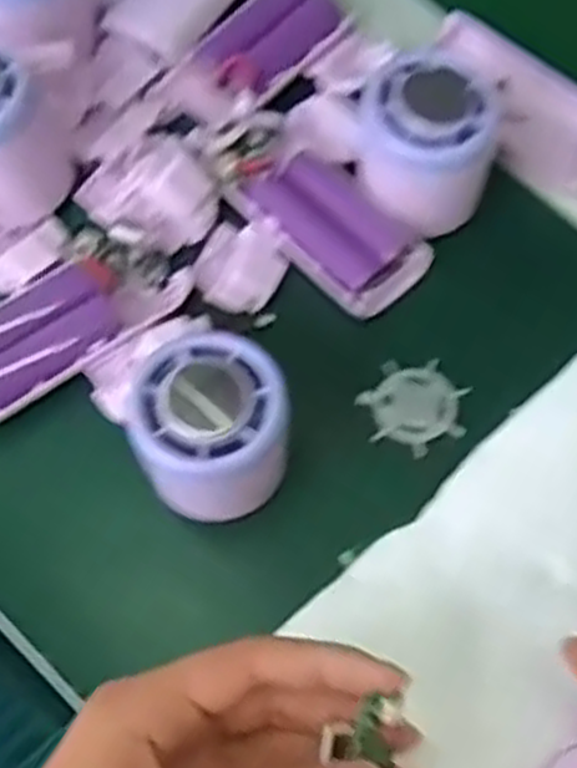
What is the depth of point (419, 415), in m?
0.39
